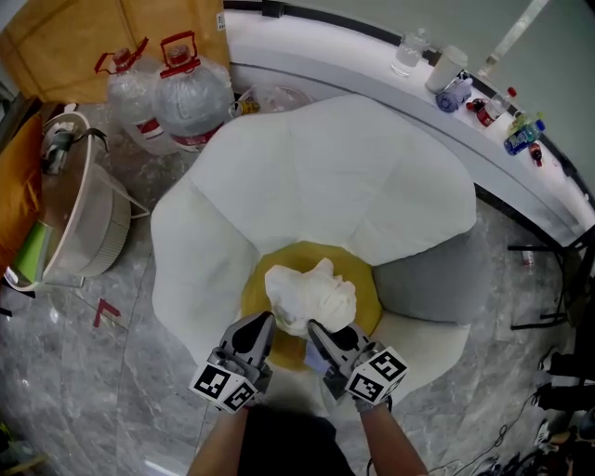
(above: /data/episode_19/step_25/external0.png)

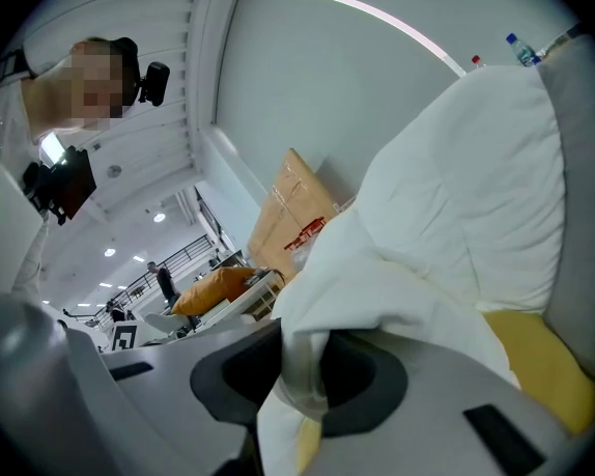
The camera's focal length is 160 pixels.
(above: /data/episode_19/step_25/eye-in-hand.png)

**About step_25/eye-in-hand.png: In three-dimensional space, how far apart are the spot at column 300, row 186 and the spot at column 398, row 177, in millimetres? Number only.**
862

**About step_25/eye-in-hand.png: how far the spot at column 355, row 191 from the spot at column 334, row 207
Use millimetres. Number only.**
270

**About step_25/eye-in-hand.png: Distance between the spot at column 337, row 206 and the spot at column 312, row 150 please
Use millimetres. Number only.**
540

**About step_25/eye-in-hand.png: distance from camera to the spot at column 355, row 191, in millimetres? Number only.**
1078

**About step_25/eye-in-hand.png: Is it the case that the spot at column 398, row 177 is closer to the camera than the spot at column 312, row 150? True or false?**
true

